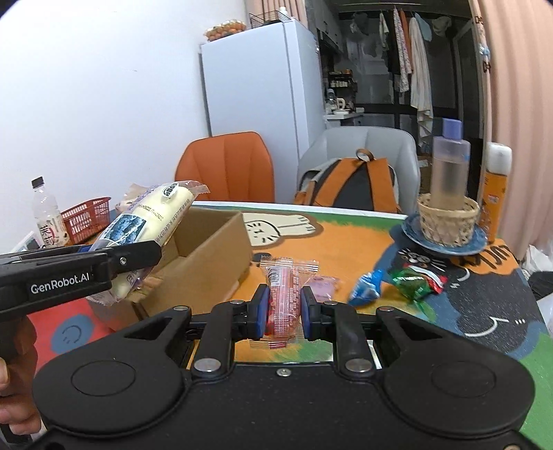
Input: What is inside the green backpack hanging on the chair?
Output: The backpack on the chair is orange and black, not green, and its contents can't be seen.
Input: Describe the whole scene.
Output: A black gripper holds a clear packet near an open cardboard box on a table with a colourful printed top. Several small packets lie on the table, with containers standing near its edges. Behind it are chairs, a tall white cabinet or fridge, and clothes hanging in the background.
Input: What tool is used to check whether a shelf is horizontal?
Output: A spirit level
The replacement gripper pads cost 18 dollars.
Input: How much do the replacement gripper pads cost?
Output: The replacement gripper pads cost 18 dollars.
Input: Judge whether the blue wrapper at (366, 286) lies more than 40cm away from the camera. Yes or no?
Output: no
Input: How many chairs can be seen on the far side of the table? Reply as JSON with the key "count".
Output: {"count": 2}
